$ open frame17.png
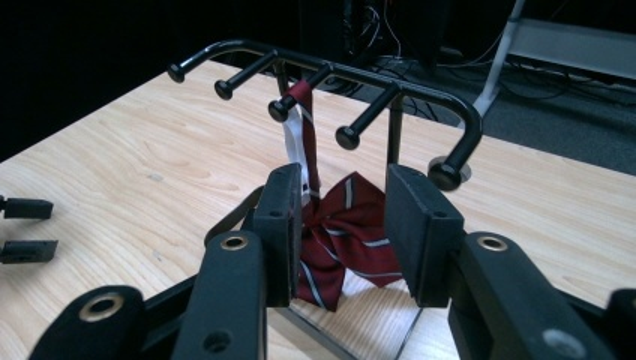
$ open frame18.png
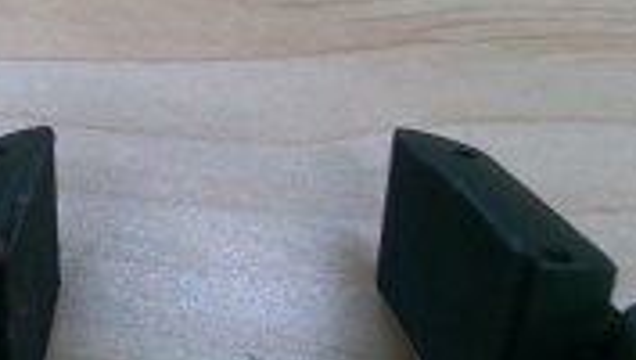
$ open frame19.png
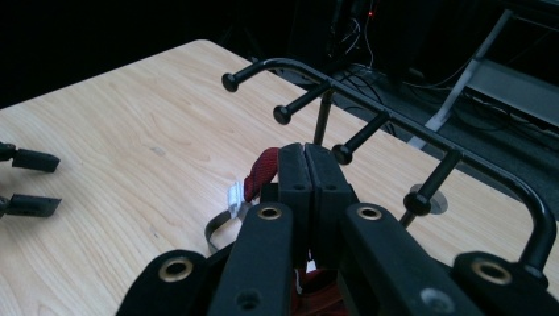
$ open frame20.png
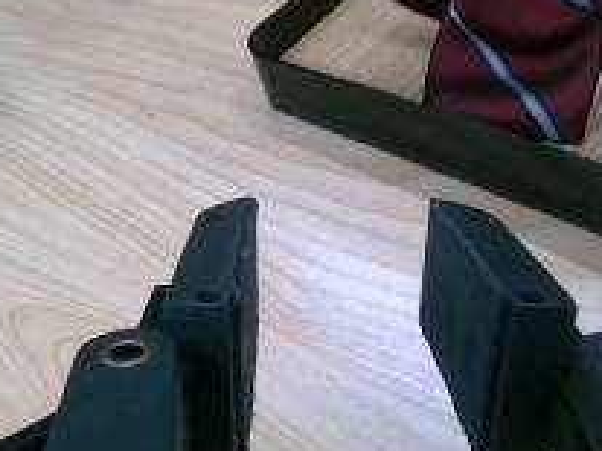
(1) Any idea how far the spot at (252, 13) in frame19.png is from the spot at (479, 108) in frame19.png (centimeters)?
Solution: Around 141.9 cm.
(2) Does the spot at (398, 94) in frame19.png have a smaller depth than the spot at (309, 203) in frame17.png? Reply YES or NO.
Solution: NO.
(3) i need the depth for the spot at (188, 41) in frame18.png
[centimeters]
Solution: Around 12.9 cm.
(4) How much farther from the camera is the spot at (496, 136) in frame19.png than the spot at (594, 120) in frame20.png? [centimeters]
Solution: 130.5 cm.
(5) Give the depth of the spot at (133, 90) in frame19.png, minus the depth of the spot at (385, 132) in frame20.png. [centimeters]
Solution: 24.0 cm.
